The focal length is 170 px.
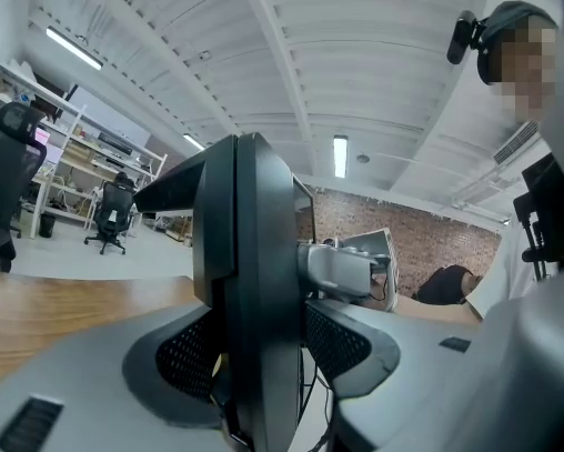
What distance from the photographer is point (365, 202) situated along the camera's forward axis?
3.437 m

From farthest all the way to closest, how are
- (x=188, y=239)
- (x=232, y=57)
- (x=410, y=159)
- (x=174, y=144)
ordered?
1. (x=188, y=239)
2. (x=174, y=144)
3. (x=410, y=159)
4. (x=232, y=57)

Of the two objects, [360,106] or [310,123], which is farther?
[310,123]

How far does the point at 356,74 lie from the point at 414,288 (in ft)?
12.167

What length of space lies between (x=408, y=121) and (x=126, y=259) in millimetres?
4387

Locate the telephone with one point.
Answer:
[251, 261]

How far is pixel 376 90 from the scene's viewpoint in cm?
145.0

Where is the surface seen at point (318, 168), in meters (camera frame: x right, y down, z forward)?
(0.844, -1.316, 3.685)

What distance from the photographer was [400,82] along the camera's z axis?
4.030 feet

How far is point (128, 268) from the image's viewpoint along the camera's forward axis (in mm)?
1701

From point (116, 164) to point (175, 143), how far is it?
165.4 centimetres

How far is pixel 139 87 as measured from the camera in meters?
1.952

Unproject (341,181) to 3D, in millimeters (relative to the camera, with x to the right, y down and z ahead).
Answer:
(1367, -996, 3658)

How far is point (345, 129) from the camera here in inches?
90.78

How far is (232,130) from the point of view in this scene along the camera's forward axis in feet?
9.571

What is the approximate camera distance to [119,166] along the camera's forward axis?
2.480 meters

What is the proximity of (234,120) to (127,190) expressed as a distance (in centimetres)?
227.3

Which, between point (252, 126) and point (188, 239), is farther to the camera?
point (188, 239)
